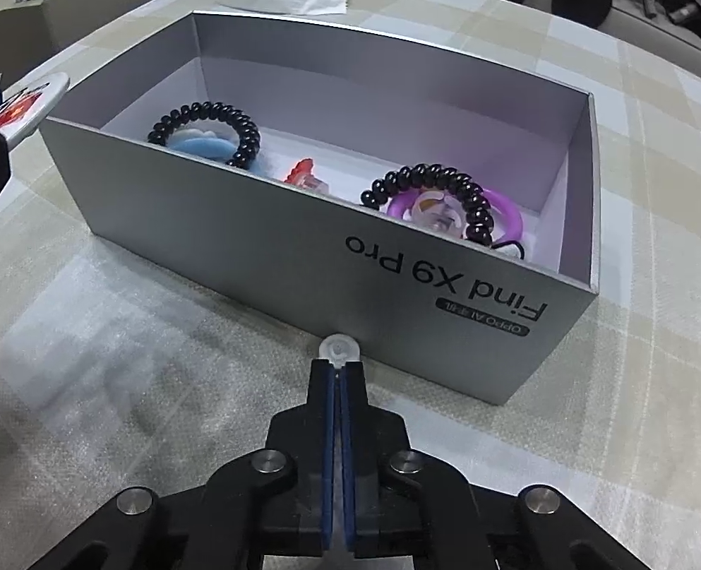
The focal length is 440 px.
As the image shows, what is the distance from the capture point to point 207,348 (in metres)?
0.14

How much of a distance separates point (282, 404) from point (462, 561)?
0.09 meters

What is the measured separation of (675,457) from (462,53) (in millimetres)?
169

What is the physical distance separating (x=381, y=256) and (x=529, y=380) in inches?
3.01

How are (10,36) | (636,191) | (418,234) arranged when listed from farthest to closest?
(10,36) > (636,191) > (418,234)

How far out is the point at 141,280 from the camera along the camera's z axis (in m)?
0.15

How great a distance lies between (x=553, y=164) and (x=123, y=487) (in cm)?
19.1

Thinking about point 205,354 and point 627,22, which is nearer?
point 205,354

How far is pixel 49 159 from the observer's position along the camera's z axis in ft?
0.66

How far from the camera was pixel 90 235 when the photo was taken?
0.17m

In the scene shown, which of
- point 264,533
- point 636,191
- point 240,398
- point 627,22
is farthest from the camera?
point 627,22

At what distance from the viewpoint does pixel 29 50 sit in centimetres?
34.4

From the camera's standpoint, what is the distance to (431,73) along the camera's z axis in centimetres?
15.2

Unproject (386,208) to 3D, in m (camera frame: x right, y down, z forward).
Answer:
(0.013, -0.028, 0.158)

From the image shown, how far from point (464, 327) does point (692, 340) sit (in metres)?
0.13

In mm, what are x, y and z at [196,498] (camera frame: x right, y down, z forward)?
(-29, 41, 72)

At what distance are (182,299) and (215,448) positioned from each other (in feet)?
0.19

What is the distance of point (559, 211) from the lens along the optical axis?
0.14 metres

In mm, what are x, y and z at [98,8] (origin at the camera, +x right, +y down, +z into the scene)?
(-282, -305, 353)

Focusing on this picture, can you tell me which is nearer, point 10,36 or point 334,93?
point 334,93

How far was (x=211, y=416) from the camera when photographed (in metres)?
0.13

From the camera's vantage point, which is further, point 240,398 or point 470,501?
point 240,398

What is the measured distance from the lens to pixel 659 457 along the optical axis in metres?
0.12
